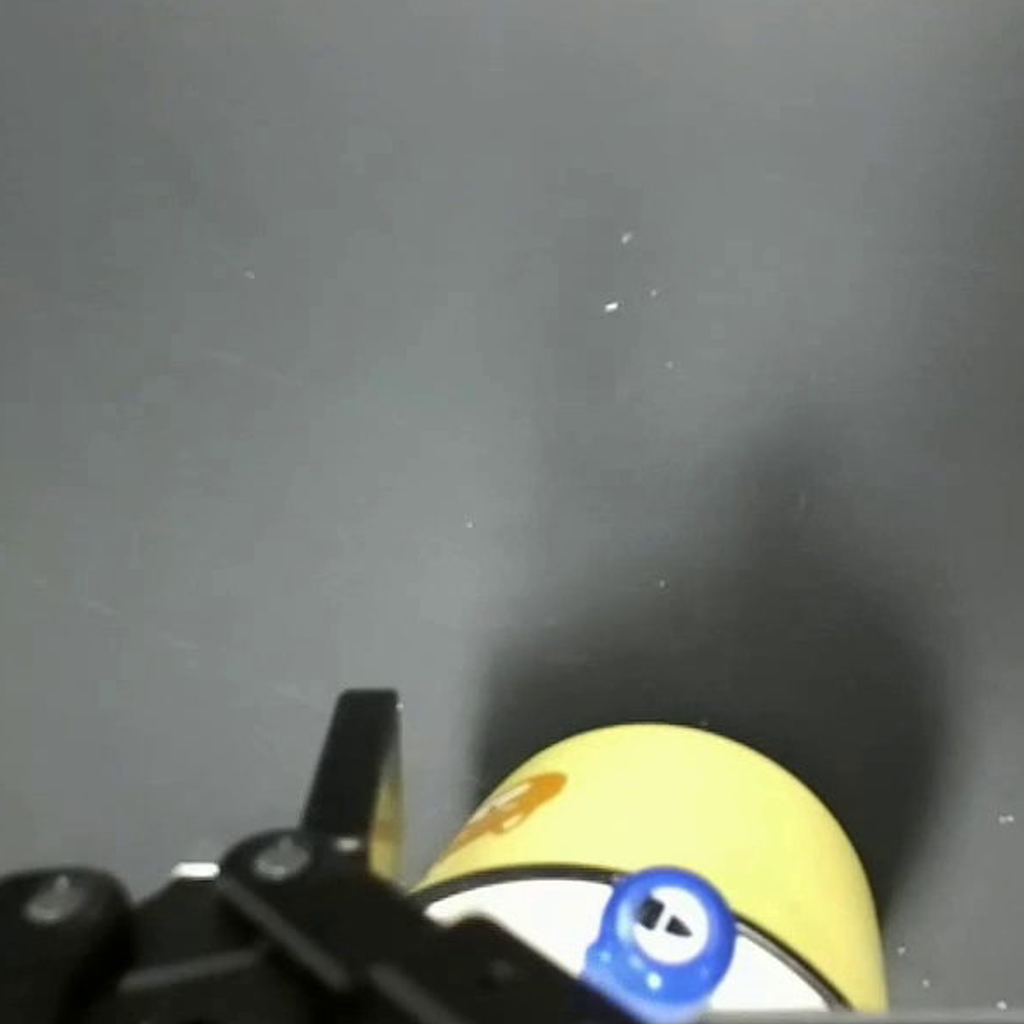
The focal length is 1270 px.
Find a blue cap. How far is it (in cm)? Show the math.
Location: (661, 952)
Endpoints: (606, 910), (721, 978)
Apparent span = √((721 − 606)² + (978 − 910)²) = 134 px
Real span ≈ 1.6 cm
Distance = focal length × real span ÷ apparent span = 1270 × 1.6 ÷ 134 = 15.2 cm
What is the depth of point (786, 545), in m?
0.246
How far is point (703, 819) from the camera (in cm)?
20.8
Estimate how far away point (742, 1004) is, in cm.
17.1
